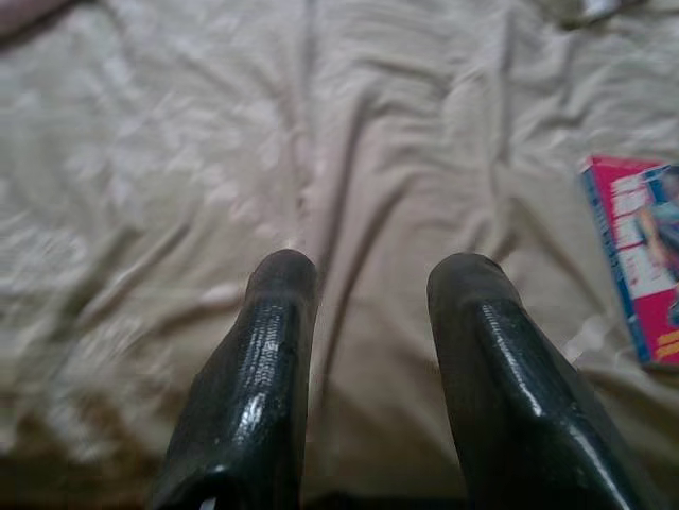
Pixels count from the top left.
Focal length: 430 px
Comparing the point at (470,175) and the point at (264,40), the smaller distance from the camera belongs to the point at (470,175).
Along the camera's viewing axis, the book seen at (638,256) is 0.342 meters out.
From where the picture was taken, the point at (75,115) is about 0.359 meters away.
